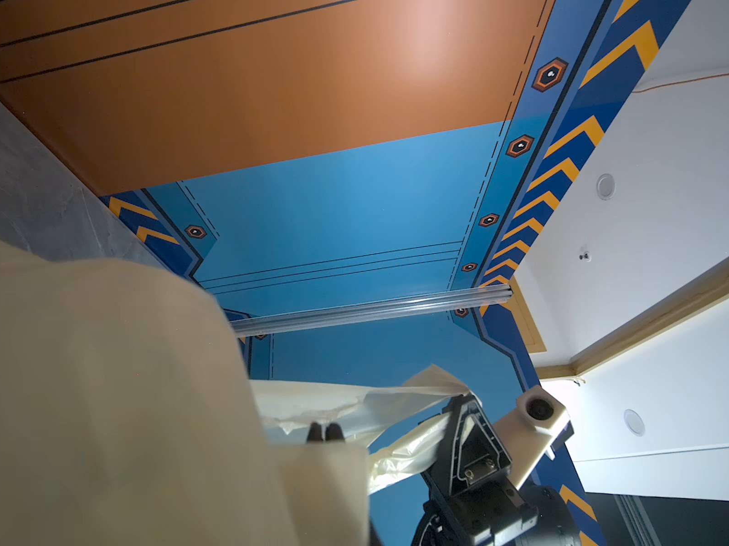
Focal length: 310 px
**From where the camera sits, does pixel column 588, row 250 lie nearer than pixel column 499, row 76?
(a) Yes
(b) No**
(b) No

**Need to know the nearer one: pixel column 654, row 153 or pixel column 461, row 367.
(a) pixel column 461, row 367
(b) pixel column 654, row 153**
(a) pixel column 461, row 367

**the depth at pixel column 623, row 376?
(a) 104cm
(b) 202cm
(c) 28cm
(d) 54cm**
(b) 202cm

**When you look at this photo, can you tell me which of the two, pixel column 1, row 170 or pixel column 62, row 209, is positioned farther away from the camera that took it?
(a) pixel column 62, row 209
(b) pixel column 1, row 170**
(a) pixel column 62, row 209

